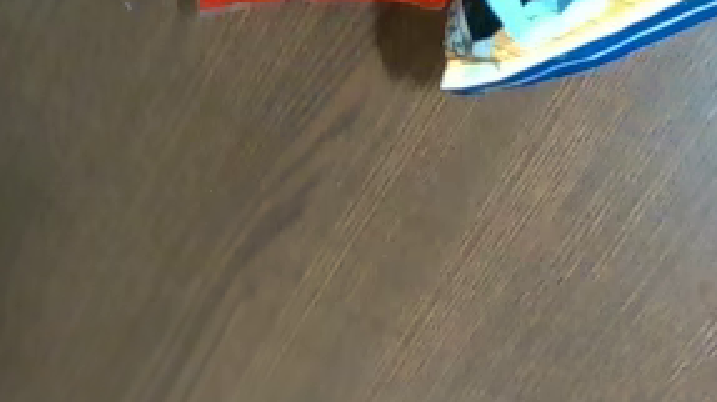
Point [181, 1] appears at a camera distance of 36 cm.
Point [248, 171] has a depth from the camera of 37 cm.
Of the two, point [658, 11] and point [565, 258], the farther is point [565, 258].
